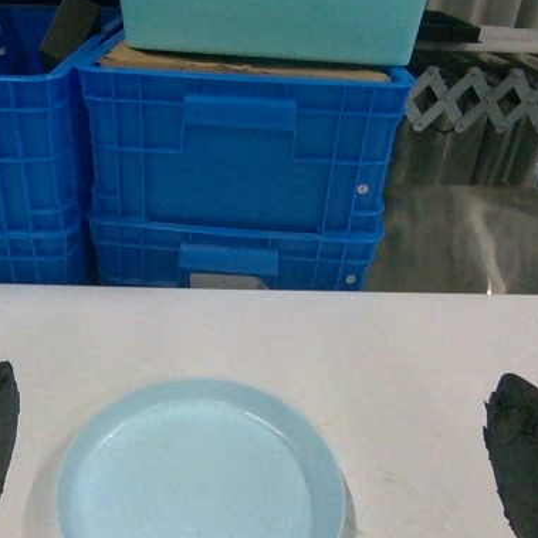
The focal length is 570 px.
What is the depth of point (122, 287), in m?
0.587
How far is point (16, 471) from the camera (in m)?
0.387
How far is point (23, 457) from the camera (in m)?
0.398
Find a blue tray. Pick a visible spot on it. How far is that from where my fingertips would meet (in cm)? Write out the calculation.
Where the fingertips would meet: pixel (251, 386), depth ≈ 10.1 cm
Blue tray: pixel (199, 486), depth ≈ 38.3 cm
Forward = object depth - fingertip depth = 38.3 - 10.1 = 28.2 cm
Right of the fingertips ≈ -1.0 cm
Down from the fingertips ≈ 13.2 cm
Total distance = √(forward² + right² + down²) = √(28.2² + (-1.0)² + 13.2²) = 31.2 cm
